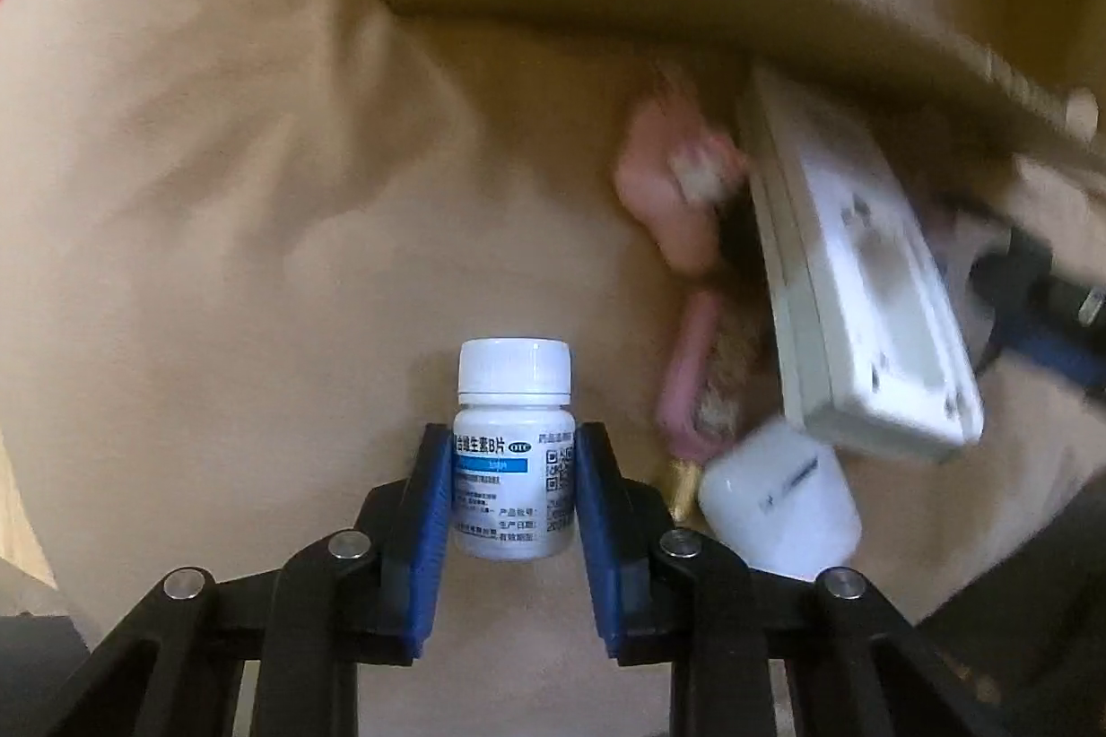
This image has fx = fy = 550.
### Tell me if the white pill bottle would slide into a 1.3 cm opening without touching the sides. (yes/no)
no

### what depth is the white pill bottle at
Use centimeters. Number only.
11.0

